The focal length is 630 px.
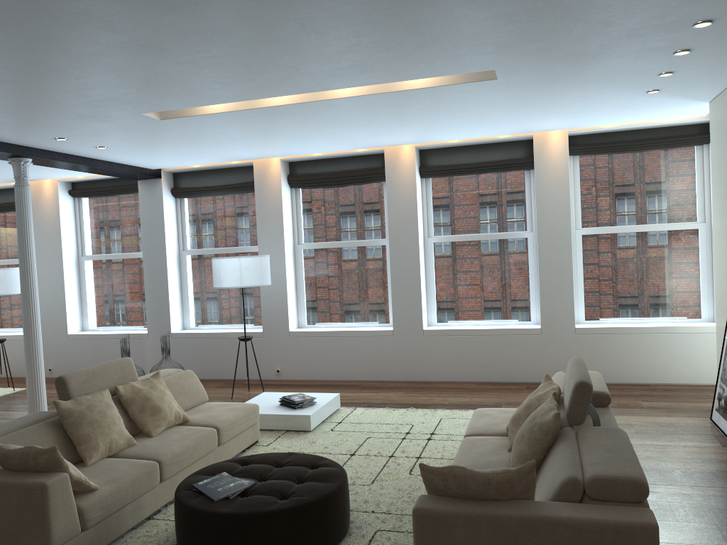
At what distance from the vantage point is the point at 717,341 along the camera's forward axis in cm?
619

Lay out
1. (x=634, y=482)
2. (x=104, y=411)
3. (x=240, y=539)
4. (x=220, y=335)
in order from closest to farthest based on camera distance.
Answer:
(x=634, y=482) → (x=240, y=539) → (x=104, y=411) → (x=220, y=335)

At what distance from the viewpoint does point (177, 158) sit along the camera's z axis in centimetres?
794

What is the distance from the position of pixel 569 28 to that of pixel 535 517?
2791 mm

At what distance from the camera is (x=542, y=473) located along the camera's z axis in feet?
10.6

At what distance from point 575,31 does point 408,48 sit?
1022 millimetres

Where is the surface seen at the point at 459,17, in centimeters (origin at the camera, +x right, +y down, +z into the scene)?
(54, -142, 351)

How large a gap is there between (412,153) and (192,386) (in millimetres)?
4014

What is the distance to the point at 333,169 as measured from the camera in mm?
8557

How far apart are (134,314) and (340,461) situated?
5.63m

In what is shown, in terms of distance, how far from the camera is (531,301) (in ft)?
26.1

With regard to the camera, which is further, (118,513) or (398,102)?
(398,102)

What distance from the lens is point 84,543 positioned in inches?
140

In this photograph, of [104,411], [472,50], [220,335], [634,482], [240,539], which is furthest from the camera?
[220,335]

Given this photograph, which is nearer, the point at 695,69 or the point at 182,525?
the point at 182,525

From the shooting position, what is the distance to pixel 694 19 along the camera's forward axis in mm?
3736

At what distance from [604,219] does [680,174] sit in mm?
985

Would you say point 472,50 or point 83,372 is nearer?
point 472,50

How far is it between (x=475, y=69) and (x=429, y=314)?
4266 mm

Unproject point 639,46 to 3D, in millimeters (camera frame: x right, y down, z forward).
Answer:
(1845, -1512, 4211)

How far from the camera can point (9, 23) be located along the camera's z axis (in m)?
3.27

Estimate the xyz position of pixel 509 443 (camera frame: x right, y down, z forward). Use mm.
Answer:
(944, 1104, 4073)

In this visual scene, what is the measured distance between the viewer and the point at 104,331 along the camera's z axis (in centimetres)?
964
